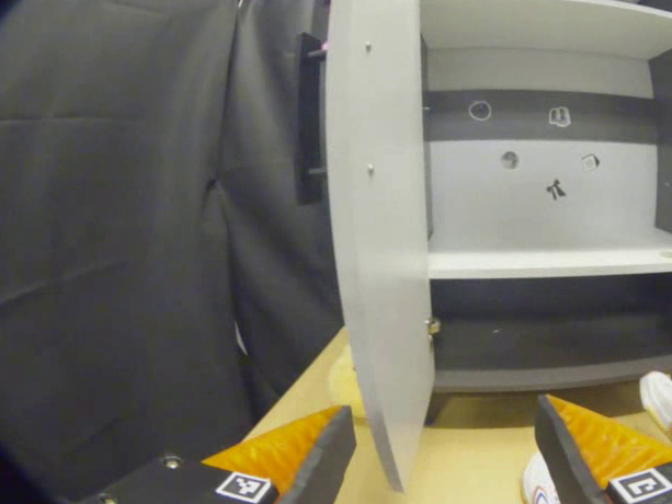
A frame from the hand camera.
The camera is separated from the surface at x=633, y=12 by 28 cm.
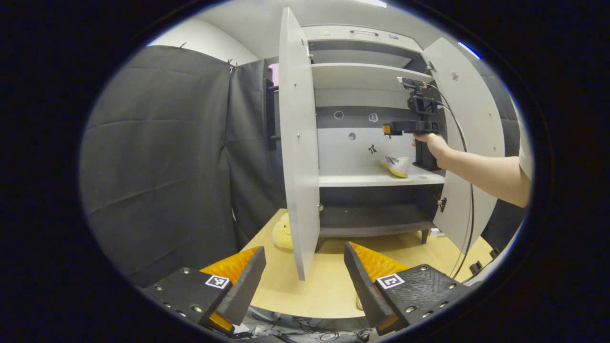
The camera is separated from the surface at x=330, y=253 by 51 cm.
